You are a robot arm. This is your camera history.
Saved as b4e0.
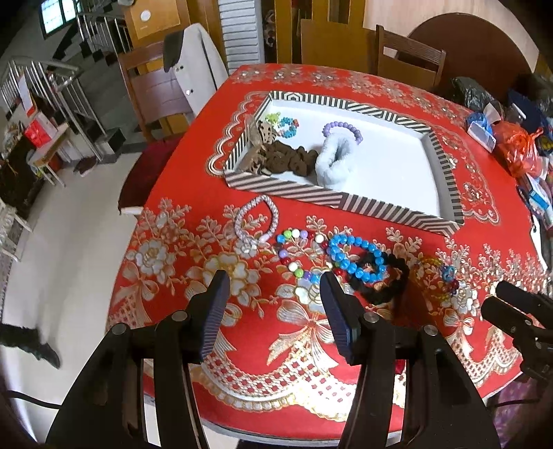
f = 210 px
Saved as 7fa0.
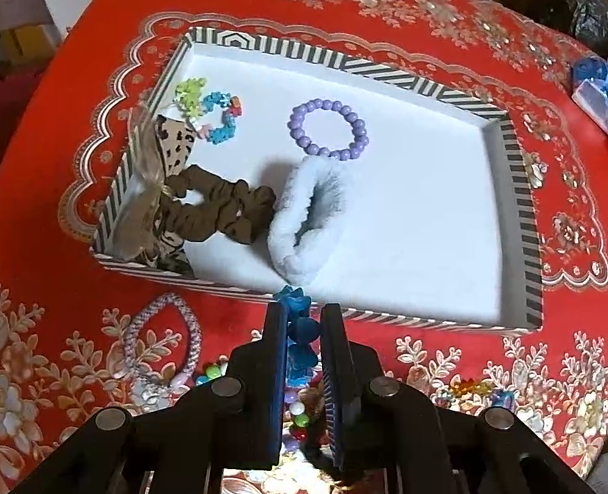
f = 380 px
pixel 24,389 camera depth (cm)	19.3
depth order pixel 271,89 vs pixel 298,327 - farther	pixel 271,89
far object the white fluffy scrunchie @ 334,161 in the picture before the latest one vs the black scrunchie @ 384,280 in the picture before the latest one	white fluffy scrunchie
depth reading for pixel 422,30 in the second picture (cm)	41.7
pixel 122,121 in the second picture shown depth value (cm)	28.1
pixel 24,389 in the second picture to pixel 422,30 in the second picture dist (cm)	56.5
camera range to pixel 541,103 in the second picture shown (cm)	42.2
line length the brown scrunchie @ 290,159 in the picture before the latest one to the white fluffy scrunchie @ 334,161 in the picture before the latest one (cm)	5.7
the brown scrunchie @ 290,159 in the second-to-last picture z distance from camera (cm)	27.2
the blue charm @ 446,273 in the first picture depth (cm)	20.3
